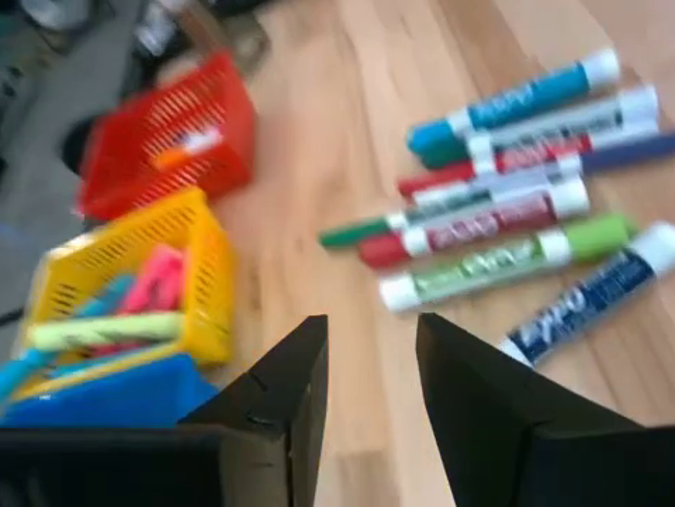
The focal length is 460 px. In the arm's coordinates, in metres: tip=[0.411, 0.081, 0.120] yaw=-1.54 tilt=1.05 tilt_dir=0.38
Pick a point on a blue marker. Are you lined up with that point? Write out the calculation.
Blue marker: at (436, 135)
Going straight down, the gripper lands at: (508, 441)
Error right in the picture ≈ -0.001 m
Error up in the picture ≈ 0.172 m
Picture right, in the arm's axes = (cos(yaw), sin(yaw)) = (cos(-1.54), sin(-1.54)) = (0.031, -1.000)
Picture up, in the arm's axes = (-sin(yaw), cos(yaw)) = (1.000, 0.031)
Move = error right * picture right + error up * picture up = -0.001 * (0.031, -1.000) + 0.172 * (1.000, 0.031) = (0.172, 0.006) m
Goal = tip + move = (0.411, 0.081) + (0.172, 0.006) = (0.583, 0.087) m
Length of the move = sqrt(0.172^2 + 0.006^2) = 0.172 m
Lined up (within 0.02 m)? 0.172 >= 0.02, so no
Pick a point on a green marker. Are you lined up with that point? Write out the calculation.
Green marker: at (580, 241)
Going straight down, the gripper lands at: (508, 441)
Error right in the picture ≈ 0.052 m
Error up in the picture ≈ 0.077 m
Picture right, in the arm's axes = (cos(yaw), sin(yaw)) = (cos(-1.54), sin(-1.54)) = (0.031, -1.000)
Picture up, in the arm's axes = (-sin(yaw), cos(yaw)) = (1.000, 0.031)
Move = error right * picture right + error up * picture up = 0.052 * (0.031, -1.000) + 0.077 * (1.000, 0.031) = (0.079, -0.050) m
Goal = tip + move = (0.411, 0.081) + (0.079, -0.050) = (0.490, 0.031) m
Length of the move = sqrt(0.079^2 + (-0.050)^2) = 0.093 m
Lined up (within 0.02 m)? 0.093 >= 0.02, so no
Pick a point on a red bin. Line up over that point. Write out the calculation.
Red bin: at (206, 103)
Going straight down, the gripper lands at: (508, 441)
Error right in the picture ≈ -0.186 m
Error up in the picture ≈ 0.294 m
Picture right, in the arm's axes = (cos(yaw), sin(yaw)) = (cos(-1.54), sin(-1.54)) = (0.031, -1.000)
Picture up, in the arm's axes = (-sin(yaw), cos(yaw)) = (1.000, 0.031)
Move = error right * picture right + error up * picture up = -0.186 * (0.031, -1.000) + 0.294 * (1.000, 0.031) = (0.288, 0.195) m
Goal = tip + move = (0.411, 0.081) + (0.288, 0.195) = (0.699, 0.276) m
Length of the move = sqrt(0.288^2 + 0.195^2) = 0.348 m
Lined up before the move (within 0.02 m)? 0.348 >= 0.02, so no
